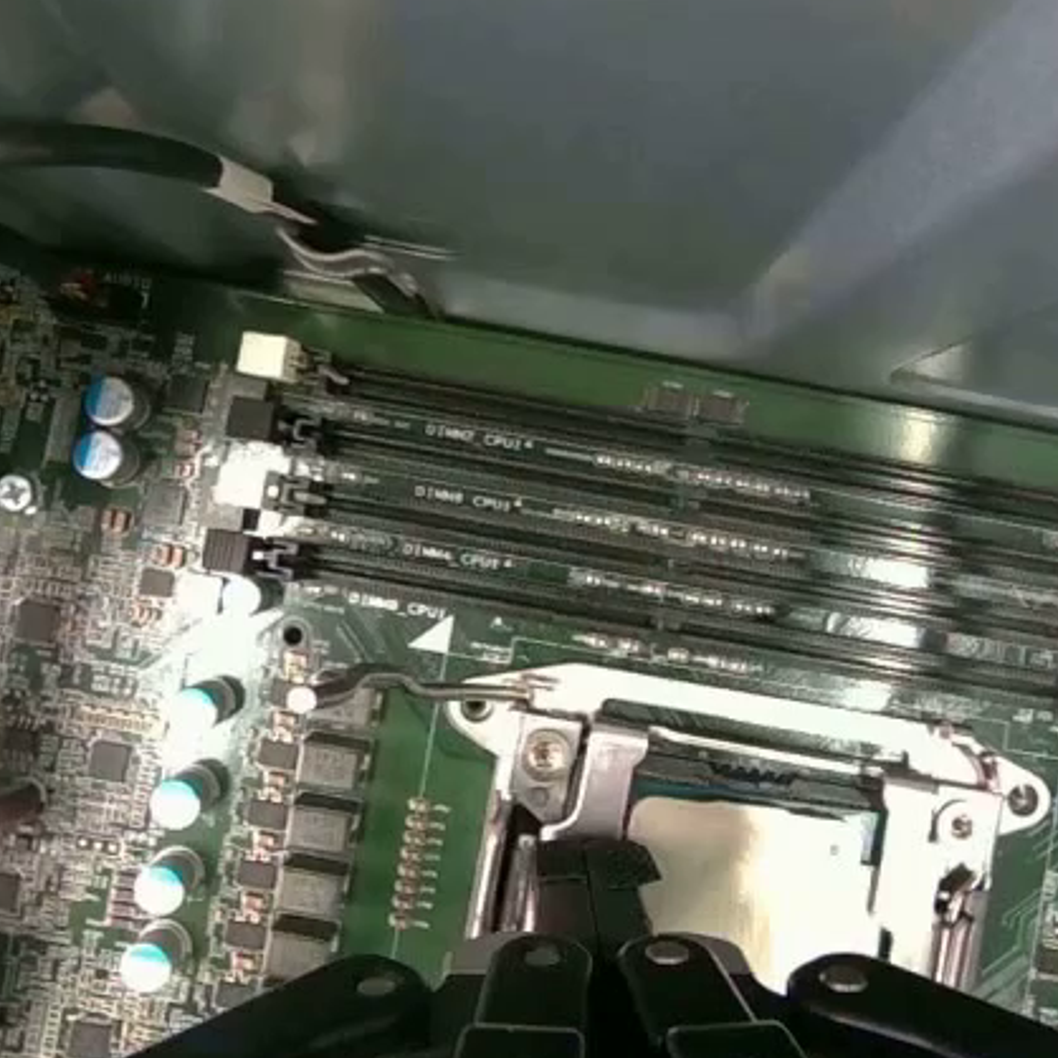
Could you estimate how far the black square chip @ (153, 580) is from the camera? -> 16.7 cm
